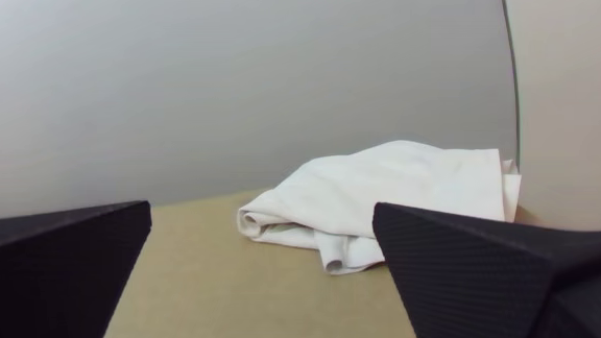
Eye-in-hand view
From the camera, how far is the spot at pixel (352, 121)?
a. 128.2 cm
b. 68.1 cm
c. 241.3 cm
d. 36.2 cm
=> b. 68.1 cm
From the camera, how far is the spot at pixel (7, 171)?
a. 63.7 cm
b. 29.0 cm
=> a. 63.7 cm
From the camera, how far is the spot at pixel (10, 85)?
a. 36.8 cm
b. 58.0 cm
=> b. 58.0 cm
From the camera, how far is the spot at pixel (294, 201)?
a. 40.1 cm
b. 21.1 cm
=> a. 40.1 cm
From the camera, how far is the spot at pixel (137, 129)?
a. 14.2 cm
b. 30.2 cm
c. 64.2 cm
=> c. 64.2 cm
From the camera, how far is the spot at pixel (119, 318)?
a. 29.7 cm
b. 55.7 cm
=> a. 29.7 cm
